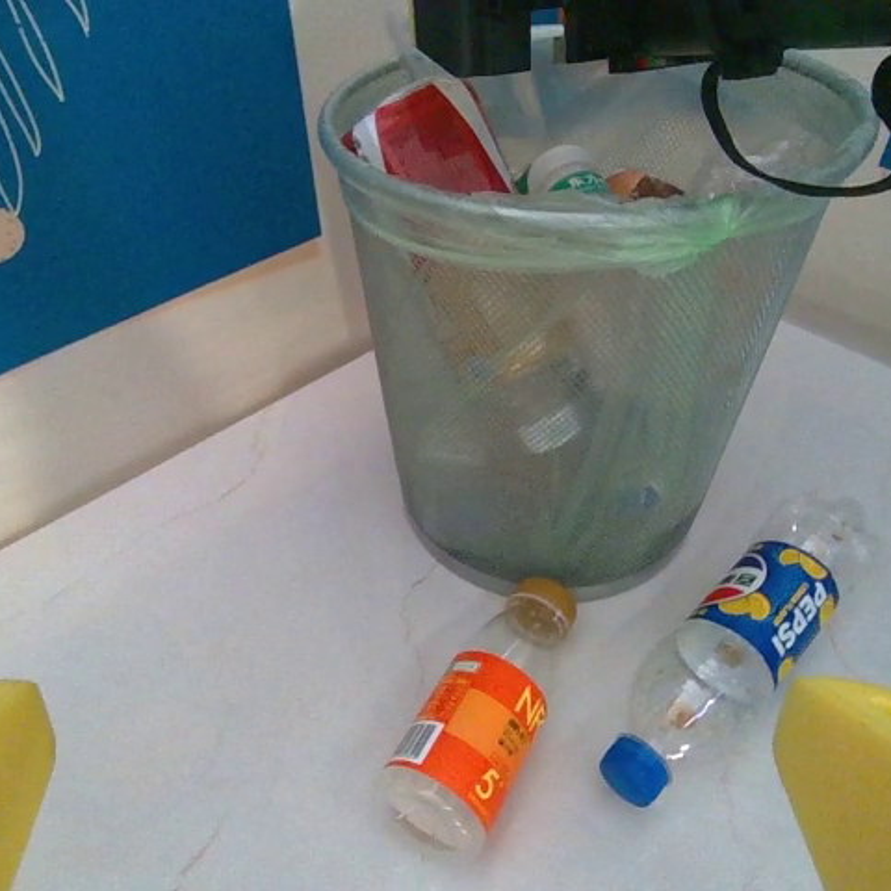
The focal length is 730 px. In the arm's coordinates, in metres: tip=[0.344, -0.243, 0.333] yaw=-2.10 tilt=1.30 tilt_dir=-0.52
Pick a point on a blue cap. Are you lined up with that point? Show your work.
Blue cap: at (635, 769)
Going straight down, the gripper lands: below the picture
Error right in the picture ≈ 0.093 m
Error up in the picture ≈ 0.114 m
Picture right, in the arm's axes = (cos(yaw), sin(yaw)) = (cos(-2.10), sin(-2.10)) = (-0.505, -0.863)
Picture up, in the arm's axes = (-sin(yaw), cos(yaw)) = (0.863, -0.505)
Move = error right × picture right + error up × picture up = 0.093 × (-0.505, -0.863) + 0.114 × (0.863, -0.505) = (0.051, -0.138) m
Goal = tip + move = (0.344, -0.243) + (0.051, -0.138) = (0.395, -0.381) m
Distance to move = √(0.051² + (-0.138)²) = 0.147 m
Lined up (within 0.02 m)? 0.147 ≥ 0.02, so no
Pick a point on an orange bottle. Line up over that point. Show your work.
Orange bottle: at (477, 734)
Going straight down, the gripper lands: below the picture
Error right in the picture ≈ 0.018 m
Error up in the picture ≈ 0.125 m
Picture right, in the arm's axes = (cos(yaw), sin(yaw)) = (cos(-2.10), sin(-2.10)) = (-0.505, -0.863)
Picture up, in the arm's axes = (-sin(yaw), cos(yaw)) = (0.863, -0.505)
Move = error right × picture right + error up × picture up = 0.018 × (-0.505, -0.863) + 0.125 × (0.863, -0.505) = (0.099, -0.079) m
Goal = tip + move = (0.344, -0.243) + (0.099, -0.079) = (0.443, -0.322) m
Distance to move = √(0.099² + (-0.079)²) = 0.127 m
Lined up before moving (within 0.02 m)? 0.127 ≥ 0.02, so no
